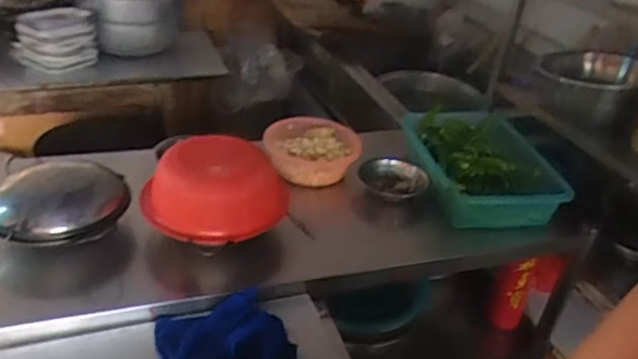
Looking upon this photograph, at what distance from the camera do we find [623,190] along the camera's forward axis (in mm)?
1220

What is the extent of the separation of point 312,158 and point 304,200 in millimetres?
84

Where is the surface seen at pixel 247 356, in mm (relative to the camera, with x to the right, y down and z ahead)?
(-99, 245, 804)

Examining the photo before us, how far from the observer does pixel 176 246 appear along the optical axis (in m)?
0.96

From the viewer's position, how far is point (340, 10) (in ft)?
5.12

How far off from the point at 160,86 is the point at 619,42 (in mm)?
1182

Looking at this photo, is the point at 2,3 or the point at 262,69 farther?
the point at 262,69

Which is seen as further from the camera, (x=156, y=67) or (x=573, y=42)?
(x=156, y=67)

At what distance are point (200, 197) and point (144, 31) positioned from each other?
33.23 inches

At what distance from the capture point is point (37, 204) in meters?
0.88

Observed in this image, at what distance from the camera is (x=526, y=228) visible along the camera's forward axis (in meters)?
1.08

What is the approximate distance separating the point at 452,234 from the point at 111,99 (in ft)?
3.58

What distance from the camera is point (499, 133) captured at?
4.168ft

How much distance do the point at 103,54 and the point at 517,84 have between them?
3.558 ft

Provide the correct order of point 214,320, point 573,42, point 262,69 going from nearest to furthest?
point 214,320 < point 573,42 < point 262,69

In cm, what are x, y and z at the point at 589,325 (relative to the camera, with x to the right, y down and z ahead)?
(65.8, 35.5, 140.7)

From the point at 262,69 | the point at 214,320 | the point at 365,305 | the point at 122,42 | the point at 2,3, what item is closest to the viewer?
the point at 214,320

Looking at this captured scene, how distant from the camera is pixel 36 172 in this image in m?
0.94

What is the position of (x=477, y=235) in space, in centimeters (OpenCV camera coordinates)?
(30.3, 10.7, 110.7)

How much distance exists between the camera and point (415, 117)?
1201 mm

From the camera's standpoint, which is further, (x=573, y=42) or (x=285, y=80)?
(x=285, y=80)

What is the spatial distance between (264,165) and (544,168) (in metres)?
0.54

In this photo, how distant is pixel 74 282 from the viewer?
3.036 ft
